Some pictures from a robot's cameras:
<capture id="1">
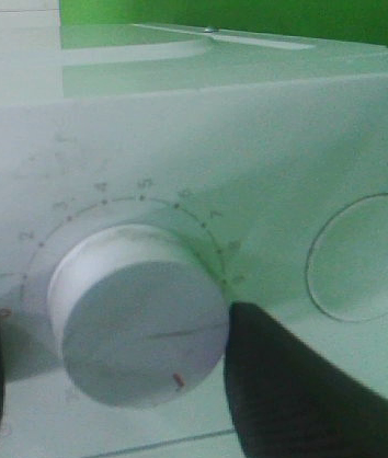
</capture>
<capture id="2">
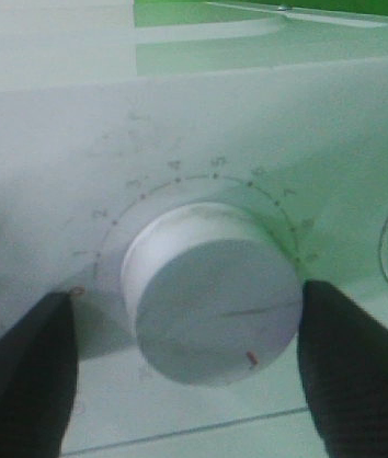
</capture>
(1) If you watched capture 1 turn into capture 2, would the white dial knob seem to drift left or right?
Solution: Right.
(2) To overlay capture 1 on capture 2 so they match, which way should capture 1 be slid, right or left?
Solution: Right.
